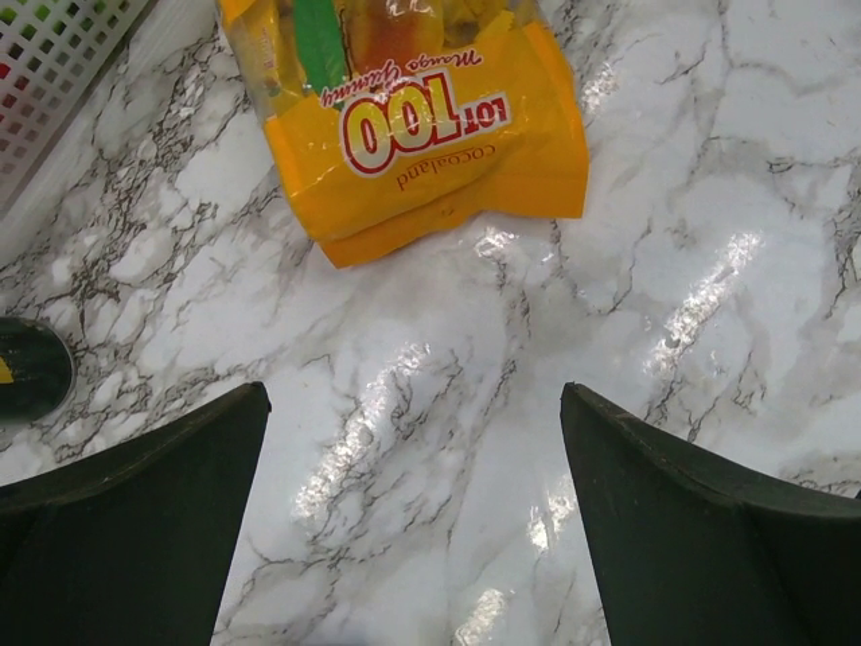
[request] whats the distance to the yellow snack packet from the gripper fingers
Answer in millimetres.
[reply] 117
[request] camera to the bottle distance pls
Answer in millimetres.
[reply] 258
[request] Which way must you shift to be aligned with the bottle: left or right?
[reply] left
